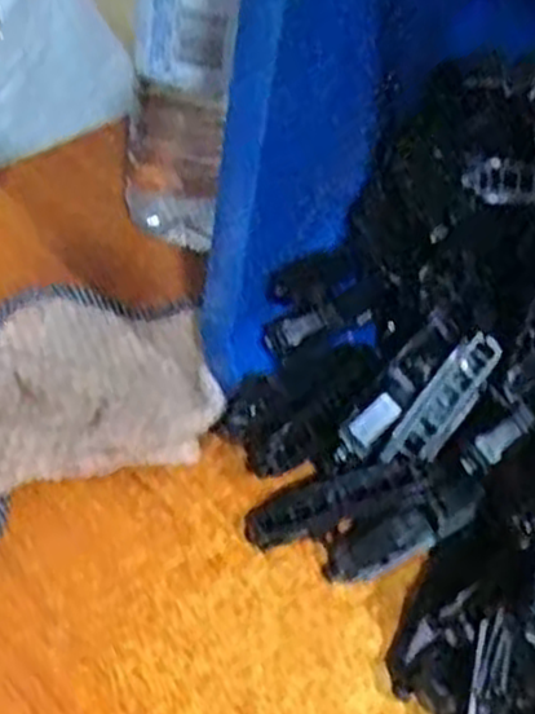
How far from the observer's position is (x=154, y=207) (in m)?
0.534

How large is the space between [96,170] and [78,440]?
0.725ft

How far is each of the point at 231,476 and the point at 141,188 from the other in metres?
0.183

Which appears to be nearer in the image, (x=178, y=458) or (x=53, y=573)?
(x=53, y=573)

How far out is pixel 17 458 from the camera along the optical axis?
1.245 feet

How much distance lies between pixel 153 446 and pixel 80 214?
18.9 cm

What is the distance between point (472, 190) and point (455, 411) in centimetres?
14.6

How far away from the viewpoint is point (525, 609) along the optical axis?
356 mm

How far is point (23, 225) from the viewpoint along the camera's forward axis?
0.539 meters

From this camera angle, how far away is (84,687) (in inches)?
13.93

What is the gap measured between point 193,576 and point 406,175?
24.2 cm

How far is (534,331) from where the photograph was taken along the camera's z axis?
42.6 centimetres

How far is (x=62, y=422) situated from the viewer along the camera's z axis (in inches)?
15.26

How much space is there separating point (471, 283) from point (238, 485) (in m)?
0.161

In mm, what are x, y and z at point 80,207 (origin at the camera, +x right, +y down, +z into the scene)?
(-106, -85, 543)

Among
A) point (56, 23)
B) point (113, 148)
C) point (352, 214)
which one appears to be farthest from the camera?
point (56, 23)

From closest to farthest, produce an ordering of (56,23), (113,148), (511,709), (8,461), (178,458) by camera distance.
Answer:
(511,709) → (8,461) → (178,458) → (113,148) → (56,23)

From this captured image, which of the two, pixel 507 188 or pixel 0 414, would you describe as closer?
pixel 0 414

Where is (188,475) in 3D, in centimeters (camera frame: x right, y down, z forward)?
(-3.5, 5.2, 42.6)

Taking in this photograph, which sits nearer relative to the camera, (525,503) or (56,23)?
(525,503)

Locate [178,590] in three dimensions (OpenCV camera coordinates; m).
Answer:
(-0.035, 0.093, 0.388)

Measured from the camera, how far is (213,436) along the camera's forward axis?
43.5 centimetres

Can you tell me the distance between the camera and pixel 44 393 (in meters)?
0.400
